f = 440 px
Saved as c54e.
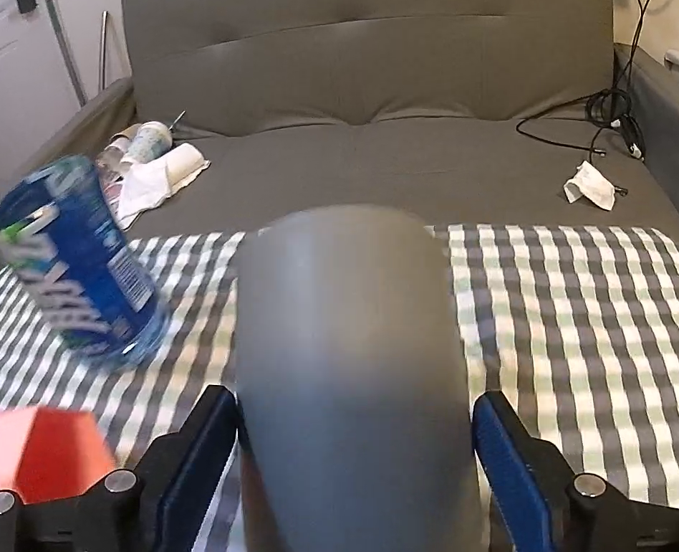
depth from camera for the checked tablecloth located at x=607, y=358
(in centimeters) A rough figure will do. About 19 centimetres.
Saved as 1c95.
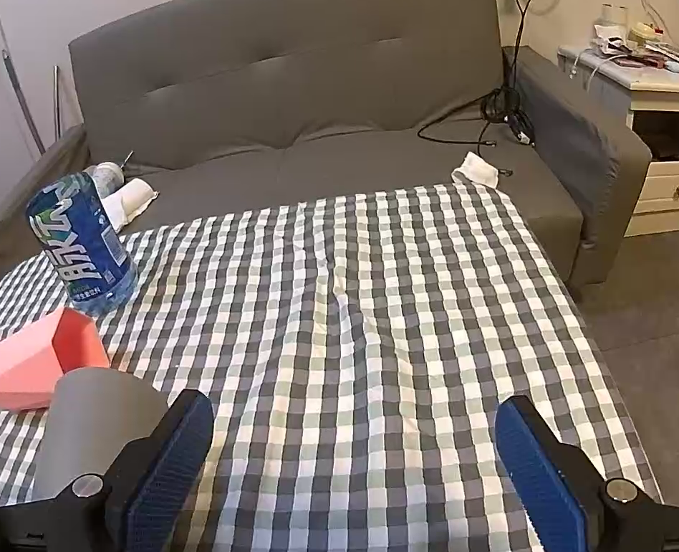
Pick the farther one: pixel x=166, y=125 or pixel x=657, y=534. I think pixel x=166, y=125.
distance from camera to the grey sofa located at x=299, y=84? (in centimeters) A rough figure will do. Maybe 102 centimetres.
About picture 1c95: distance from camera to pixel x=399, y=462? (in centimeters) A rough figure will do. The depth is 21 centimetres.
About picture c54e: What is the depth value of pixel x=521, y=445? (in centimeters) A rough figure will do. Its depth is about 8 centimetres.
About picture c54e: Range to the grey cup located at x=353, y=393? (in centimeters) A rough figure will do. The camera is 9 centimetres from the grey cup located at x=353, y=393.
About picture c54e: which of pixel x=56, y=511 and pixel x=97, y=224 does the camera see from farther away That's pixel x=97, y=224.
